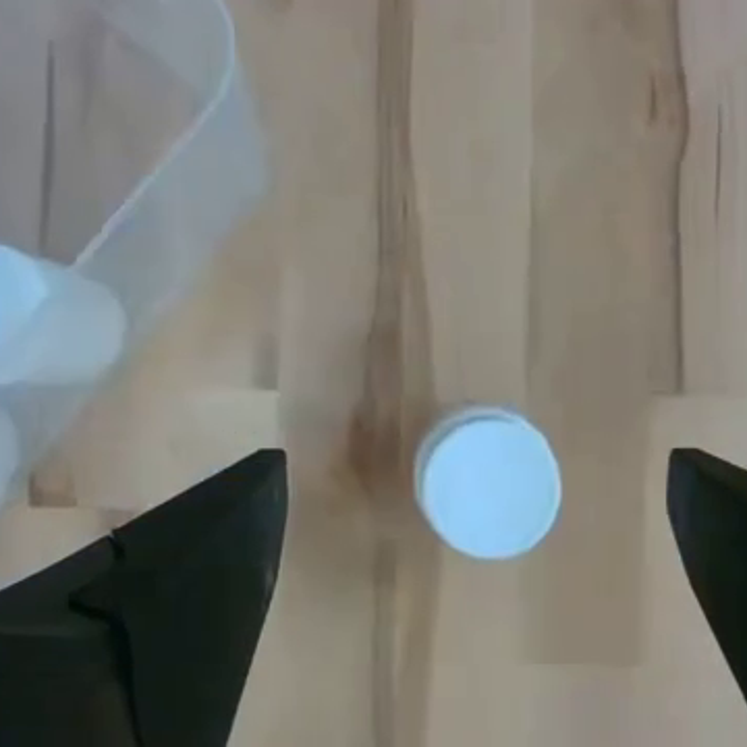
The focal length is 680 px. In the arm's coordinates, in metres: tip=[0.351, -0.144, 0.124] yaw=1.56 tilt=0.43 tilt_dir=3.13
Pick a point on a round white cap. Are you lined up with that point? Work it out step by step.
Round white cap: at (486, 480)
Where the gripper would land: (473, 465)
Gap right in the picture ≈ 0.003 m
Gap up in the picture ≈ -0.004 m
Picture right, in the arm's axes = (cos(yaw), sin(yaw)) = (cos(1.56), sin(1.56)) = (0.011, 1.000)
Picture up, in the arm's axes = (-sin(yaw), cos(yaw)) = (-1.000, 0.011)
Move = gap right × picture right + gap up × picture up = 0.003 × (0.011, 1.000) + (-0.004) × (-1.000, 0.011) = (0.004, 0.003) m
New position = tip + move = (0.351, -0.144) + (0.004, 0.003) = (0.355, -0.141) m
Distance to move = √(0.004² + 0.003²) = 0.005 m
Lined up (within 0.02 m)? 0.005 < 0.02, so yes
